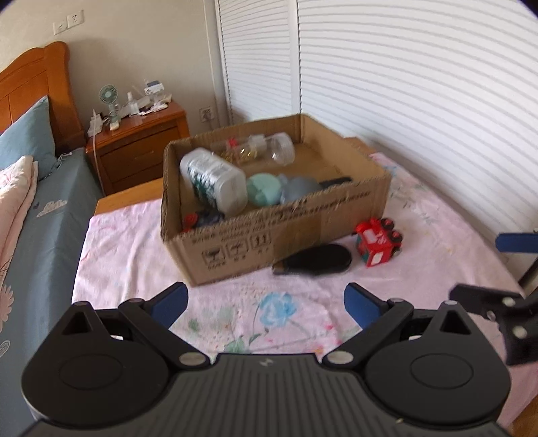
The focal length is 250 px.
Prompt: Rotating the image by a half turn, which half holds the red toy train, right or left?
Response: left

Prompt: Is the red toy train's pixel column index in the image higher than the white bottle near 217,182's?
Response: yes

